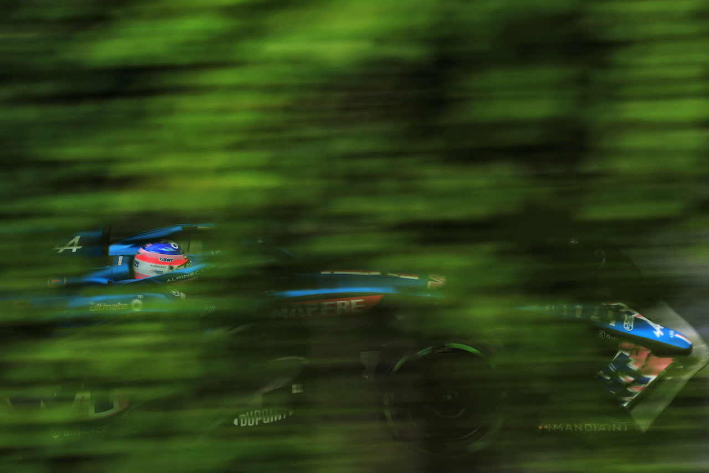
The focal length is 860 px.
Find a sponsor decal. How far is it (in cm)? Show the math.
Position in the image: (326, 307)
Edge pixels: (271, 313), (380, 298)
Apparent size = √((380 − 271)² + (313 − 298)²) = 110 px
True size ≈ 63.0 cm
Distance from the camera = focal length × true size ÷ apparent size = 860 × 63.0 ÷ 110 = 492.5 cm
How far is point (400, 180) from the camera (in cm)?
454.4
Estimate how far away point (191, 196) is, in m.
4.477
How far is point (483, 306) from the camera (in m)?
4.634
